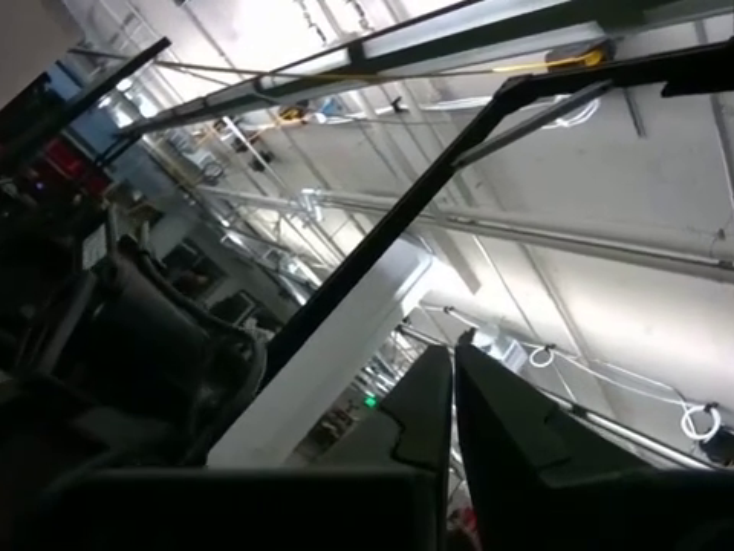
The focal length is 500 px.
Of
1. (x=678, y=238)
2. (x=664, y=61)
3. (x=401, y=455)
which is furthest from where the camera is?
(x=678, y=238)

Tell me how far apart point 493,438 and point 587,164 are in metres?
2.429

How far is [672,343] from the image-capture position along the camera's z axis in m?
2.646

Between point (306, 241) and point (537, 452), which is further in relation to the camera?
point (306, 241)

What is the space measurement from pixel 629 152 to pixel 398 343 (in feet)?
10.352

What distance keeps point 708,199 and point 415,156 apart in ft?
5.374

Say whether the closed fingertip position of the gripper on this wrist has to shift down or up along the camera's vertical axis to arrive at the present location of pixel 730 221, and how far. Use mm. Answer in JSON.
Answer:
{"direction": "up", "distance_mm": 239}

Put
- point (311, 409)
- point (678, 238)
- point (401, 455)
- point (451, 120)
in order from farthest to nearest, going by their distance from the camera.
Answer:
point (311, 409) → point (451, 120) → point (678, 238) → point (401, 455)

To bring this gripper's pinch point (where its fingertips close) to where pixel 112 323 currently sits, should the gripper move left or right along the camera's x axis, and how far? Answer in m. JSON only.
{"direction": "left", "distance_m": 0.128}

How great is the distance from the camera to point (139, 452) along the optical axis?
177mm

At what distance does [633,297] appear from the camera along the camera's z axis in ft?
8.615

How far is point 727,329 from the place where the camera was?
2296mm

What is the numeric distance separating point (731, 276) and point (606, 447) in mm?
2164

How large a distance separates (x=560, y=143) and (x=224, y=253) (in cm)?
332.8

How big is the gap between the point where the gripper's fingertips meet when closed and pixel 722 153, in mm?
2130

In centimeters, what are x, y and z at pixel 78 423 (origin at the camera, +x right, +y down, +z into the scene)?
(-10.2, 5.2, 18.3)

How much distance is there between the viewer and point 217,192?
4743 mm

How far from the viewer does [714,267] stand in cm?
180.9

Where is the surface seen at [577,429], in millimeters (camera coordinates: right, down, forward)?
(28, 21, 64)

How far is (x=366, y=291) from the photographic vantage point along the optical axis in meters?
3.676

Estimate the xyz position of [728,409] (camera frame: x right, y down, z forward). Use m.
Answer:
(2.080, 0.771, 2.657)

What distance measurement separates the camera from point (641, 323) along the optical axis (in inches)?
107.63

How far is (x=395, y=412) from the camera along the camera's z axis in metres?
0.072

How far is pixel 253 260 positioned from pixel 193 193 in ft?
2.759

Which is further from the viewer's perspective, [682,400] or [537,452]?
[682,400]

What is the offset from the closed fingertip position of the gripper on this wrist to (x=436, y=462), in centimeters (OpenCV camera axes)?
(-1.1, 0.2, -5.0)

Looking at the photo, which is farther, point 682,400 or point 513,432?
point 682,400
